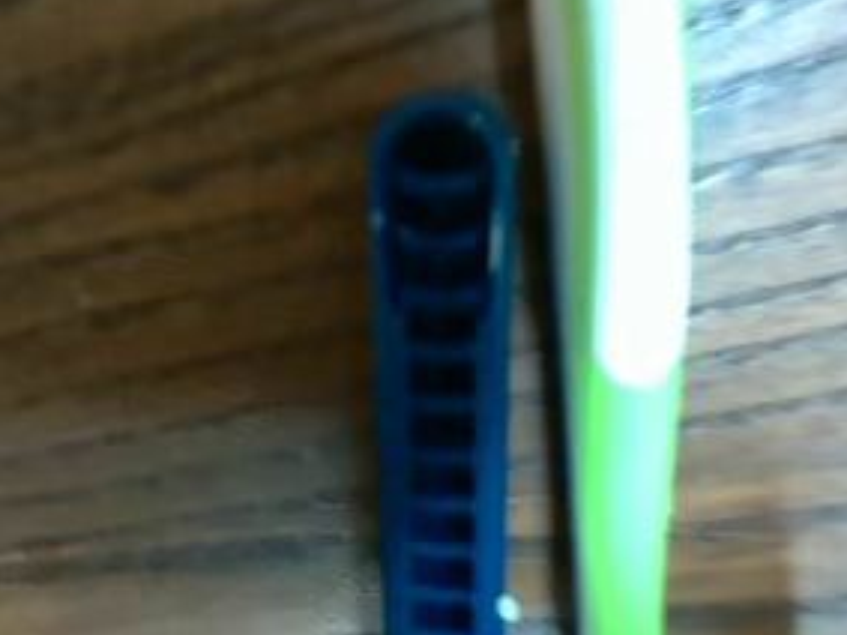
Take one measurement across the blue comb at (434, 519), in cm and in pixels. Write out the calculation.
Real span ≈ 1.1 cm
Edges: (381, 519), (507, 519)
Span in the image = 507 - 381 = 126 px
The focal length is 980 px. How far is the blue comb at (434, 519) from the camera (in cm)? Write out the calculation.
Distance from the camera = focal length × real span / span in the image = 980 × 1.1 / 126 = 8.6 cm
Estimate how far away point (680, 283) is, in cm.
7.9
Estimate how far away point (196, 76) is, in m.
0.079
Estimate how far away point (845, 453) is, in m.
0.089
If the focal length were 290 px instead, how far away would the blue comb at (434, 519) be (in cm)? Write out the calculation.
Distance from the camera = focal length × real span / span in the image = 290 × 1.1 / 126 = 2.5 cm
